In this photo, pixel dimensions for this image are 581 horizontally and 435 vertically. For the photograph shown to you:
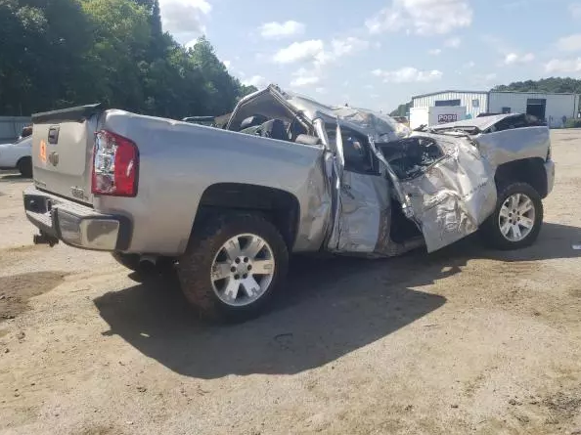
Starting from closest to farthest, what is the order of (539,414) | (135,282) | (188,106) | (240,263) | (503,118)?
(539,414), (240,263), (135,282), (503,118), (188,106)

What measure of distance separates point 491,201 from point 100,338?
4.09 meters

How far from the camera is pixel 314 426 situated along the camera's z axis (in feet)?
9.22

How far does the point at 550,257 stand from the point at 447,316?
2.33 meters

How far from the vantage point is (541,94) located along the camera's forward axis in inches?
2606

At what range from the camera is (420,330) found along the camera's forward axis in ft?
13.0

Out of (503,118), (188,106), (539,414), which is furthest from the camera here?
(188,106)

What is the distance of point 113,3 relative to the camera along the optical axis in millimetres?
40011

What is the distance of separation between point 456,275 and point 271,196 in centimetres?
214

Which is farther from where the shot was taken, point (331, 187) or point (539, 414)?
point (331, 187)

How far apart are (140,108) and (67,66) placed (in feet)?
42.5

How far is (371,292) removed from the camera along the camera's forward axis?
4829mm

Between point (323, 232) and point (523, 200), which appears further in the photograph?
point (523, 200)

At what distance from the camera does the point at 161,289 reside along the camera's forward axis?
504 centimetres

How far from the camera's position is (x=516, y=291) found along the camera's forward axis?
4767 millimetres

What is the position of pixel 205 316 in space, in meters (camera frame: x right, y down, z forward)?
(-0.65, 0.76, 4.09)

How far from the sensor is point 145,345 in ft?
12.7

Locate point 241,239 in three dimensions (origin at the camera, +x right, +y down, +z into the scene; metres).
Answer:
(-0.39, 0.17, 4.19)

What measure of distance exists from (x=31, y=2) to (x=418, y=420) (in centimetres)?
3271

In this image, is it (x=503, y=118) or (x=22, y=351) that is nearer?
(x=22, y=351)

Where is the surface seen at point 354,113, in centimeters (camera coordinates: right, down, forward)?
(69, -112, 569)

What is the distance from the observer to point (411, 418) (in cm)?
286

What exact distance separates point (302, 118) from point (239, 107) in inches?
52.5
